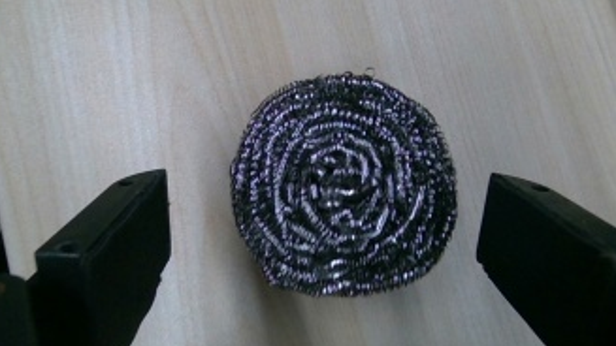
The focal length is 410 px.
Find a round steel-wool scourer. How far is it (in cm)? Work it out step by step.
Pixel: (343, 175)
Edges: (232, 190), (454, 179)
Size in pixels = √((454 − 232)² + (190 − 179)²) = 222 px
Physical size ≈ 5.5 cm
Depth = focal length × physical size ÷ size in pixels = 410 × 5.5 ÷ 222 = 10.2 cm
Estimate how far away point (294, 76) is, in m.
0.139
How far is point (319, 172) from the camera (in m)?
0.098
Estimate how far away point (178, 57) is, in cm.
14.0
